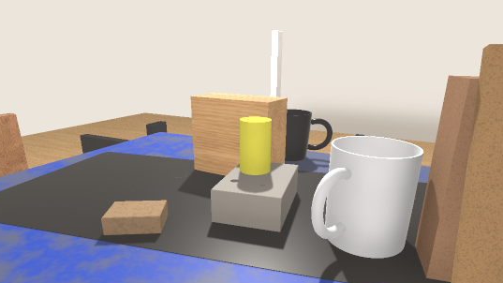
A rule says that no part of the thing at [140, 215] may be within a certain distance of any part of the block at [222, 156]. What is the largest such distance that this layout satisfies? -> Approximately 143 mm
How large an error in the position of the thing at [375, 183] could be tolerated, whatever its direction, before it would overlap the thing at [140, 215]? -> Approximately 154 mm
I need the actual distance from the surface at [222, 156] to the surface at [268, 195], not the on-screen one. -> Approximately 175 mm
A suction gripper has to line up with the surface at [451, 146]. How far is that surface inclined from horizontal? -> Approximately 89 degrees
